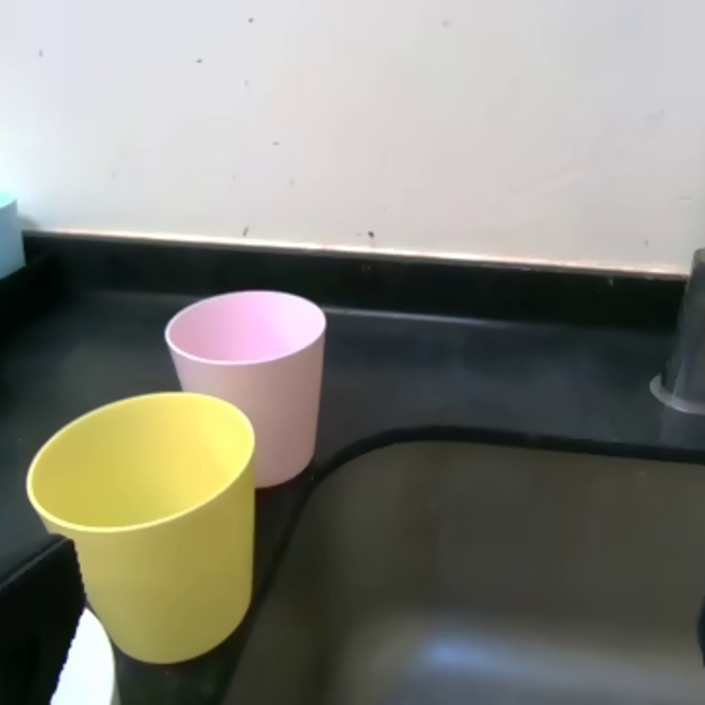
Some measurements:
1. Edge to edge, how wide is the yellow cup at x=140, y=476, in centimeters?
6.7cm, roughly.
